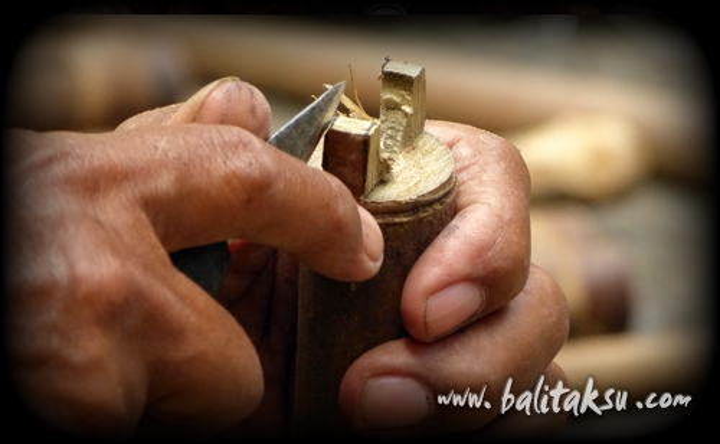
d(point 229,183, the bamboo segment at 403,235): 0.055 m
d(point 522,374, point 163,304): 0.112 m
more distant of the bamboo segment / point 163,304: the bamboo segment
estimated depth of point 522,374: 0.328 m
lens-to-point 229,183 distance: 0.255 m
viewer distance to point 267,325: 0.360 m
